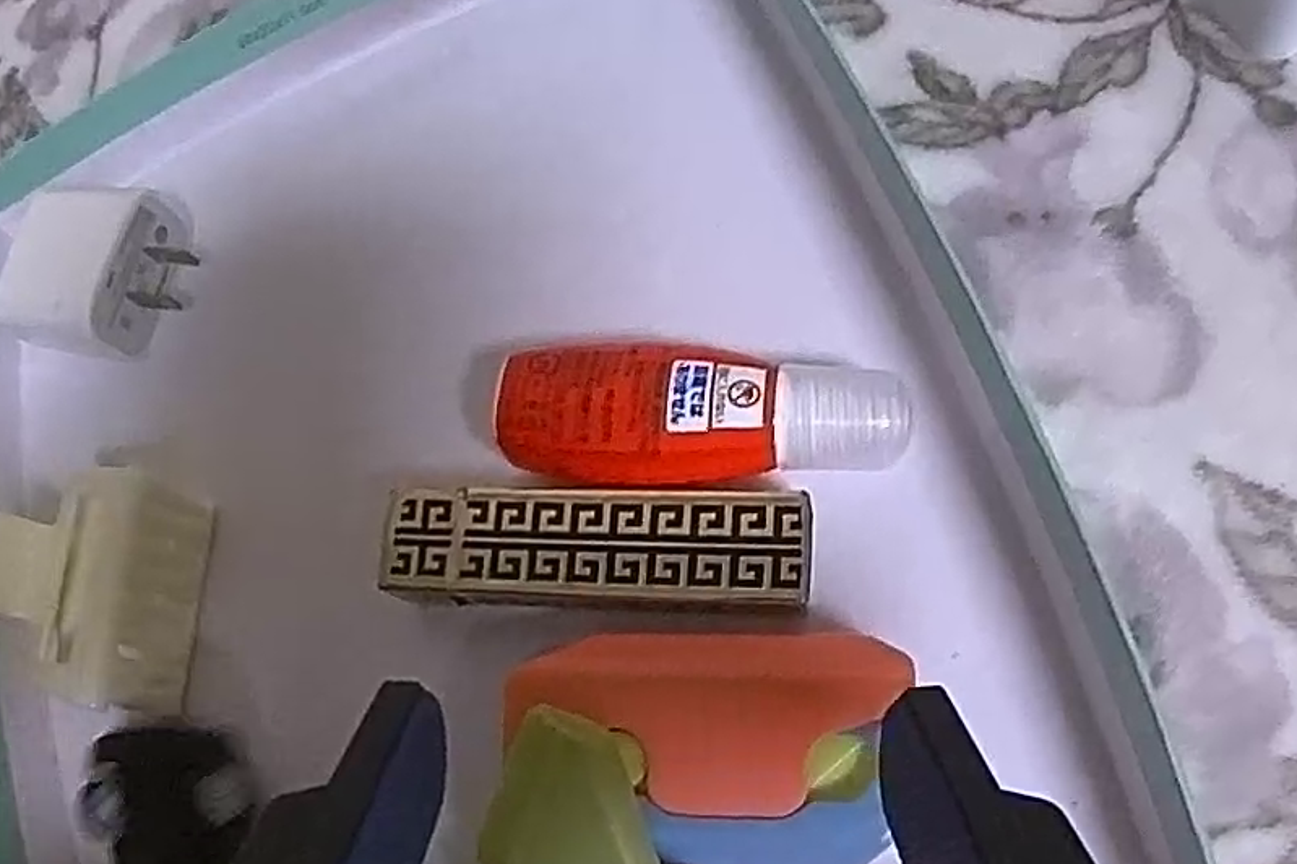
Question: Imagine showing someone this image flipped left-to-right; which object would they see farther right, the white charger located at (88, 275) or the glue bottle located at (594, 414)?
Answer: the white charger

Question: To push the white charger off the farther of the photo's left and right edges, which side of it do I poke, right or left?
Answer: left

